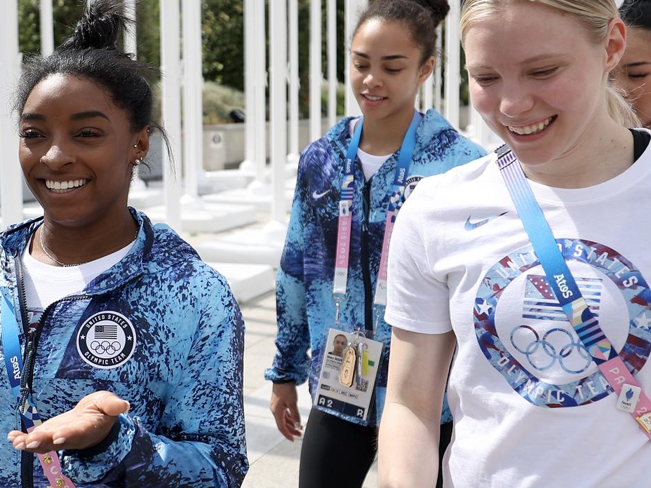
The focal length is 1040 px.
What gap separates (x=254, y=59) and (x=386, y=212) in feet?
30.3

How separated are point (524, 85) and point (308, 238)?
147 centimetres

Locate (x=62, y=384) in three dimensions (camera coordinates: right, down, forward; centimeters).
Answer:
(-42, 22, 164)

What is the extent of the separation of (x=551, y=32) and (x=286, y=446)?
380cm

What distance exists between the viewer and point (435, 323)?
1691mm

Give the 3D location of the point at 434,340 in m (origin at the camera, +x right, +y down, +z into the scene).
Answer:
(0.17, 0.15, 1.71)

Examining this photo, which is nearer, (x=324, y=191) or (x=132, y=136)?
(x=132, y=136)

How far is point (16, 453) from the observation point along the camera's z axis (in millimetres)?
1676

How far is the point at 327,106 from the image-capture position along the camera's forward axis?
27212 mm

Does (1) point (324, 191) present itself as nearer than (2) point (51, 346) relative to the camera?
No

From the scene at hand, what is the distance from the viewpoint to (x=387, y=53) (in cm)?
295

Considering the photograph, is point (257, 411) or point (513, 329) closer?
point (513, 329)

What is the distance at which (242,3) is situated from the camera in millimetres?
23742

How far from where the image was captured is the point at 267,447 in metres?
5.07

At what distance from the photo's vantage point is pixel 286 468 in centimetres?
477

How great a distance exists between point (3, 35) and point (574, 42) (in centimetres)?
562

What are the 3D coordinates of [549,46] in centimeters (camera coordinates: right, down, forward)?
(33, -29, 158)

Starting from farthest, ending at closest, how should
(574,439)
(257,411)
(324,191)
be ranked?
(257,411)
(324,191)
(574,439)

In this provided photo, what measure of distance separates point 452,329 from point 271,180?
37.9 ft

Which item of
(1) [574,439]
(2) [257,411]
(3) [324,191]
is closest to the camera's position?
(1) [574,439]

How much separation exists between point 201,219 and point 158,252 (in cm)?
941

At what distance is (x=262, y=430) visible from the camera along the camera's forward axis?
535 cm

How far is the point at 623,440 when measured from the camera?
157 centimetres
